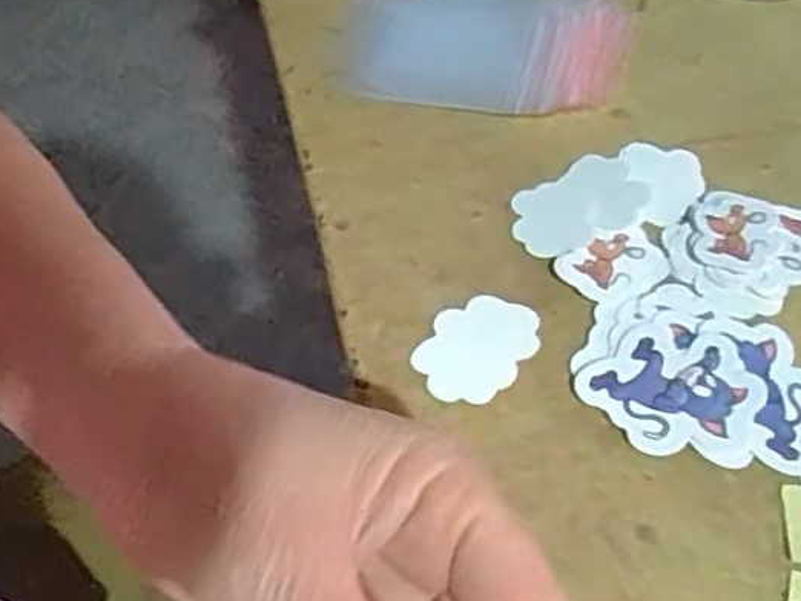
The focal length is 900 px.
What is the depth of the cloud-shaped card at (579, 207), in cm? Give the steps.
Edges: (511, 234), (644, 184)
Physical size ≈ 5.8 cm
Size in pixels = √((644 − 511)² + (234 − 184)²) = 142 px
Depth = focal length × physical size / size in pixels = 900 × 5.8 / 142 = 36.8 cm
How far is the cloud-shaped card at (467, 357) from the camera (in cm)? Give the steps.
Edges: (412, 351), (538, 350)
Physical size ≈ 4.7 cm
Size in pixels = √((538 − 412)² + (351 − 350)²) = 126 px
Depth = focal length × physical size / size in pixels = 900 × 4.7 / 126 = 33.6 cm
